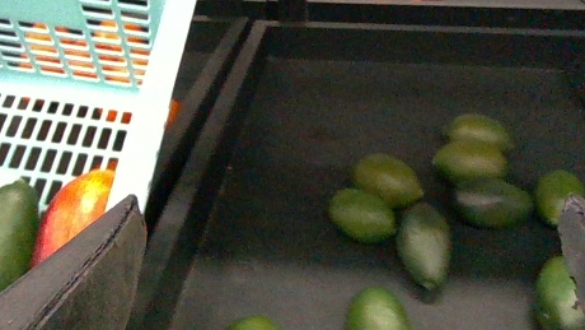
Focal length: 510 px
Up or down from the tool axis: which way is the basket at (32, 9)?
down
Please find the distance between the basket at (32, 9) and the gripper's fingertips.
approx 0.366 meters
